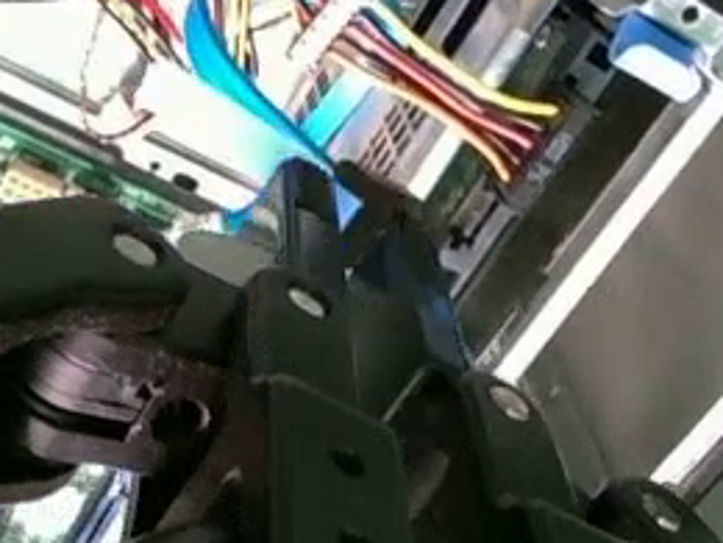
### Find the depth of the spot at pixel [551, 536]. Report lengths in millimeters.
99 mm

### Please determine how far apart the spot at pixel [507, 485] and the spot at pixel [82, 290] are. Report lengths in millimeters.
48 mm

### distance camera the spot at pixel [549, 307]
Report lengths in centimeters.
23.8 cm

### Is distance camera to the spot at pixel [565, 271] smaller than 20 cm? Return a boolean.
False

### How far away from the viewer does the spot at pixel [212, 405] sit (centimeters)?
11.3 cm

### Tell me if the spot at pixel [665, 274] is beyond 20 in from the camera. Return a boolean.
False

